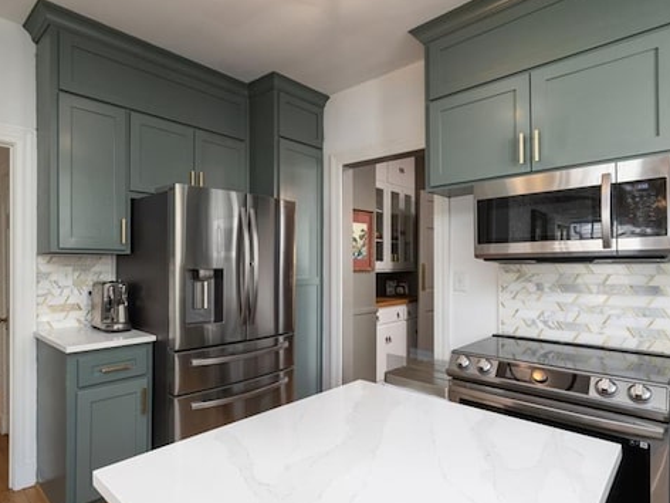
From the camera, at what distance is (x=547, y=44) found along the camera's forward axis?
6.93 ft

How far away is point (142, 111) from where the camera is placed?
8.55ft

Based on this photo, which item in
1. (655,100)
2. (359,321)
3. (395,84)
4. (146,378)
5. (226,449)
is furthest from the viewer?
(359,321)

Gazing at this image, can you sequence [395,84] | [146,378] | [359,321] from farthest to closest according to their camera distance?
[359,321] > [395,84] > [146,378]

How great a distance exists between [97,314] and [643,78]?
2975 millimetres

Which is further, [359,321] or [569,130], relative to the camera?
[359,321]

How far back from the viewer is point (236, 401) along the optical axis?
245 cm

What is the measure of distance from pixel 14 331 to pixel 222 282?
1239 mm

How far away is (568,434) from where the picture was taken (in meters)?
1.16

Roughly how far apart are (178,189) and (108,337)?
896 millimetres

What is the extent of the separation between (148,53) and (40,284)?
5.18 ft

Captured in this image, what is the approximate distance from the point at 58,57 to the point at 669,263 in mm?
3226

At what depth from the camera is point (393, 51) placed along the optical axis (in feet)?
9.30

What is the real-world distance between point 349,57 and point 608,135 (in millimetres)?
1631

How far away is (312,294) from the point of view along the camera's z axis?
333 cm

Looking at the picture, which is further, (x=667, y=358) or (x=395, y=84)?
(x=395, y=84)

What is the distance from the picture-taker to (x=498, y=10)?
2247mm

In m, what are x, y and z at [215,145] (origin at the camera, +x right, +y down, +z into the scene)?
(-0.88, -0.76, 3.04)

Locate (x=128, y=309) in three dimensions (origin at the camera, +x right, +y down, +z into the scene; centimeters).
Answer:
(-129, 36, 252)

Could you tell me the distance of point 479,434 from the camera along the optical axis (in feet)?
3.69

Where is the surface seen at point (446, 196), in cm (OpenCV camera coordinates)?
(67, -33, 272)

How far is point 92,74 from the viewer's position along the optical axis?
2.38 m

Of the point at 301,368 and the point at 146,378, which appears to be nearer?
the point at 146,378
